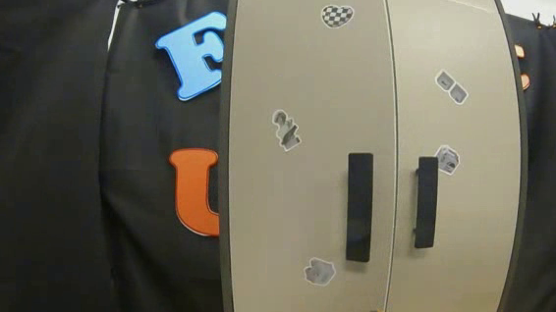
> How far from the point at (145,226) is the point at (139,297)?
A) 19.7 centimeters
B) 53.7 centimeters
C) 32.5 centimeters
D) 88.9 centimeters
C) 32.5 centimeters
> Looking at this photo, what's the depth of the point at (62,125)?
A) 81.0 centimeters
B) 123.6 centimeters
A) 81.0 centimeters
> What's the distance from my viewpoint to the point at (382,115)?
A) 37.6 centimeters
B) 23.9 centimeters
A) 37.6 centimeters
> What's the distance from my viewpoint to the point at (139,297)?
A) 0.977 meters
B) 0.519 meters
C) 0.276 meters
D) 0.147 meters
A) 0.977 meters
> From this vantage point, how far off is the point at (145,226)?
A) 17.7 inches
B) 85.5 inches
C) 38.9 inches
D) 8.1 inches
C) 38.9 inches
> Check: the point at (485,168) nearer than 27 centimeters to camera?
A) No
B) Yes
A) No
